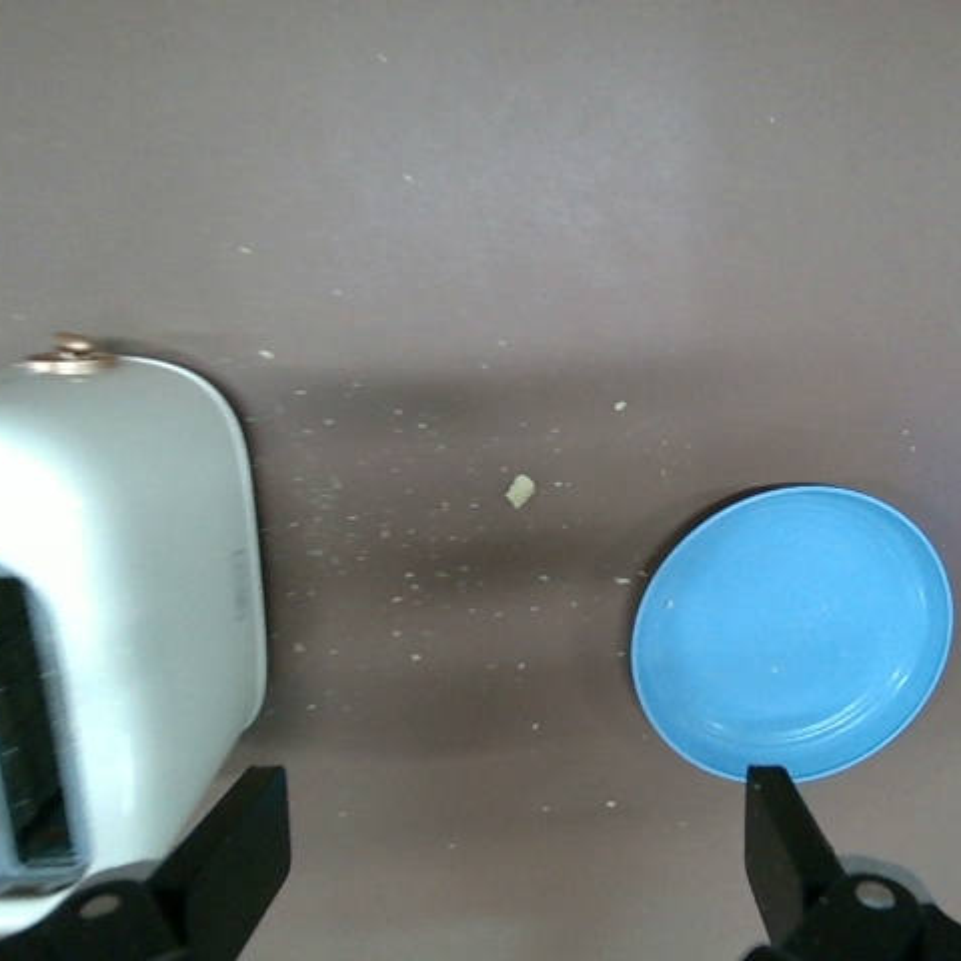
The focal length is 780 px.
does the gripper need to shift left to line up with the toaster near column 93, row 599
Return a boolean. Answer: true
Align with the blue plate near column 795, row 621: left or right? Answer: I'd say right.
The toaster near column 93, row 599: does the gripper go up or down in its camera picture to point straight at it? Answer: Up, in its own frame.
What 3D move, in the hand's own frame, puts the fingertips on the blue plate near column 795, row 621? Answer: Shift 15.0 cm to the right, 4.7 cm down and 31.3 cm forward.
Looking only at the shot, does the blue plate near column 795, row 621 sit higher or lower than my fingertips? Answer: The blue plate near column 795, row 621 is higher in the shot.
